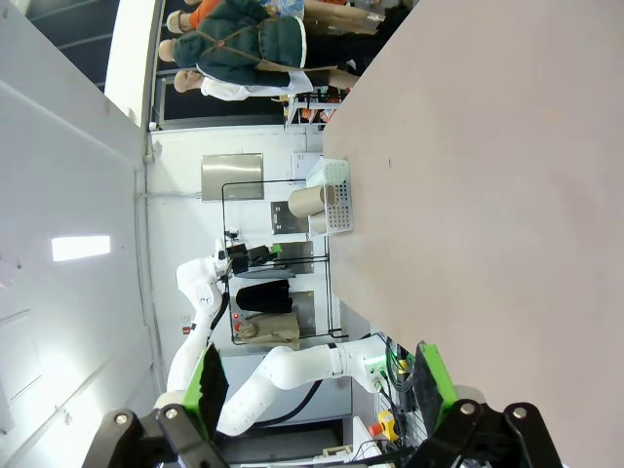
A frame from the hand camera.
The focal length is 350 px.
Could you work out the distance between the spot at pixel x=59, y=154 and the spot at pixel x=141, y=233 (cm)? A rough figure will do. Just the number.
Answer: 193
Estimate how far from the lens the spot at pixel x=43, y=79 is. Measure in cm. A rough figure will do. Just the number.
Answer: 162
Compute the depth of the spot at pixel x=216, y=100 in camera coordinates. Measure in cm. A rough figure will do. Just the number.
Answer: 416
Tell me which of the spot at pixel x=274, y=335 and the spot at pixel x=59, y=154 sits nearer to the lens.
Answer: spot at pixel x=59, y=154
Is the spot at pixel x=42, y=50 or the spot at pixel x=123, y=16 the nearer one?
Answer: spot at pixel x=42, y=50
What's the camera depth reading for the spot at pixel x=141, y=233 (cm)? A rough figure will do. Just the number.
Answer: 388
